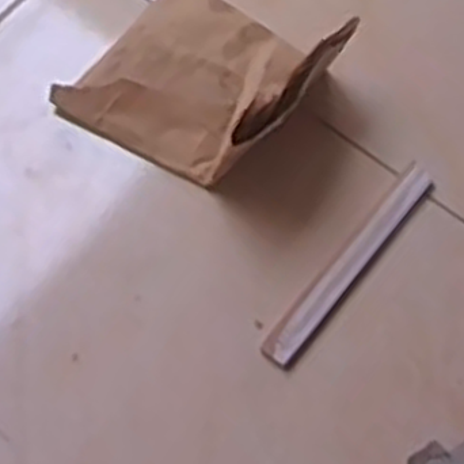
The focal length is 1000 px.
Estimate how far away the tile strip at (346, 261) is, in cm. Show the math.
Opposite edges: (422, 167), (271, 360)
Actual size ≈ 15.0 cm
Size in pixels = √((422 − 271)² + (360 − 167)²) = 245 px
Depth = focal length × actual size ÷ size in pixels = 1000 × 15.0 ÷ 245 = 61.2 cm
